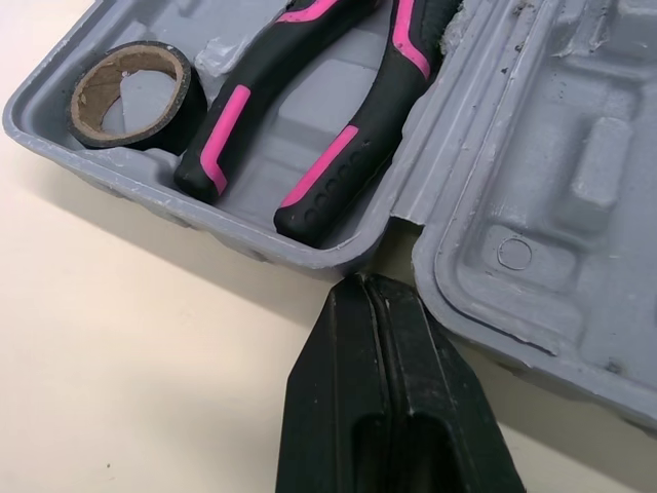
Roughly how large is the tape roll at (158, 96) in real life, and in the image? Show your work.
Physical span: about 4.0 cm
Opposite edges: (73, 91), (206, 100)
Apparent span = sqrt((206 - 73)^2 + (100 - 91)^2) = 133 px
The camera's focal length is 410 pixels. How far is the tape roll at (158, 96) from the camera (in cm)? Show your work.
Depth = focal length * physical span / apparent span = 410 * 4.0 / 133 = 12.3 cm
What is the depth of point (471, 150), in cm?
8.7
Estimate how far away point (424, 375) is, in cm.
6.3
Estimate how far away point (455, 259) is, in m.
0.08
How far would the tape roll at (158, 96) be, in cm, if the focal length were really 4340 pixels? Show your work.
Depth = focal length * physical span / apparent span = 4340 * 4.0 / 133 = 130.5 cm
